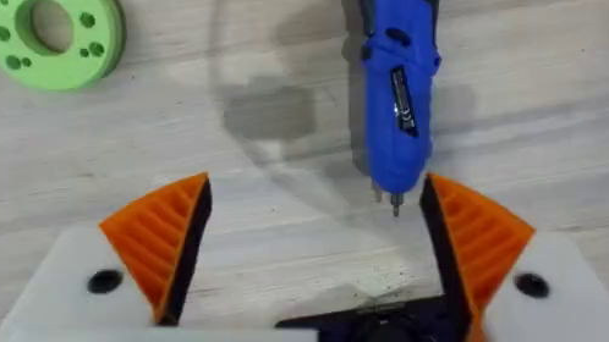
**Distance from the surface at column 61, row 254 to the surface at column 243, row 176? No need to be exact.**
Looks like 24 centimetres.

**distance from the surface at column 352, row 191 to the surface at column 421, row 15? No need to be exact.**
Close to 15 centimetres.

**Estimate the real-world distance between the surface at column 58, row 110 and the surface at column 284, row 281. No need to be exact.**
Looks like 23 centimetres.

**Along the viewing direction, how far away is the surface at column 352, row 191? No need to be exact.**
Depth: 37 centimetres.

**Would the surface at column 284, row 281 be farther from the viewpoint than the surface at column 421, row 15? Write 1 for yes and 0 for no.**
1

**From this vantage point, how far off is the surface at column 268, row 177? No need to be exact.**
Close to 36 centimetres.

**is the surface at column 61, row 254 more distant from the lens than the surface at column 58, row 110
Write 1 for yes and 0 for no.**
0

